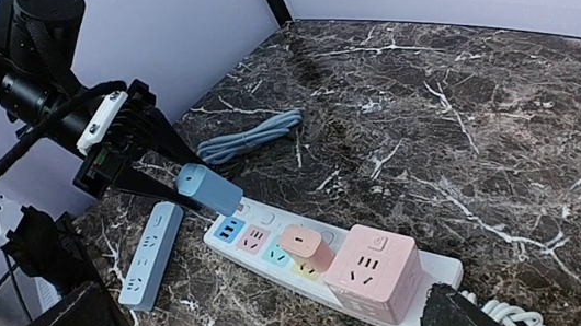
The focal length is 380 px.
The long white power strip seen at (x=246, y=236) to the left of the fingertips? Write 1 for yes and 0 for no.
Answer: 1
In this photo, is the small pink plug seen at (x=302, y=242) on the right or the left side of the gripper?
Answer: right
